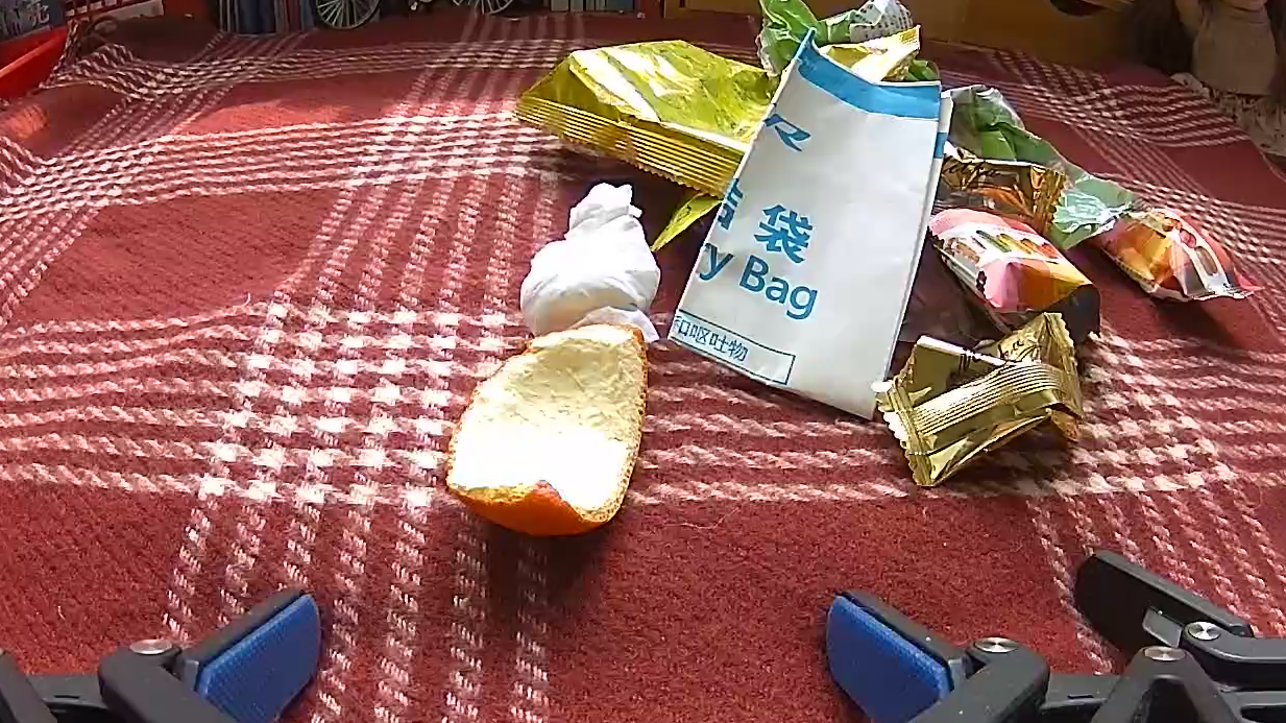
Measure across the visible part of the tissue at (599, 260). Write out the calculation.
Actual span ≈ 3.3 cm
Edges: (532, 259), (656, 262)
Span in pixels = √((656 - 532)² + (262 - 259)²) = 124 px
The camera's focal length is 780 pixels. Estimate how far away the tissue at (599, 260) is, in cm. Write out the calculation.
Depth = focal length × actual span / span in pixels = 780 × 3.3 / 124 = 20.8 cm
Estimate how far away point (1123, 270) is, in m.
0.261
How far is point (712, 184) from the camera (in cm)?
23.5
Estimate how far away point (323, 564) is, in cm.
15.6
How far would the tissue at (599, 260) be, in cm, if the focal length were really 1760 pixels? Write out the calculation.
Depth = focal length × actual span / span in pixels = 1760 × 3.3 / 124 = 46.8 cm
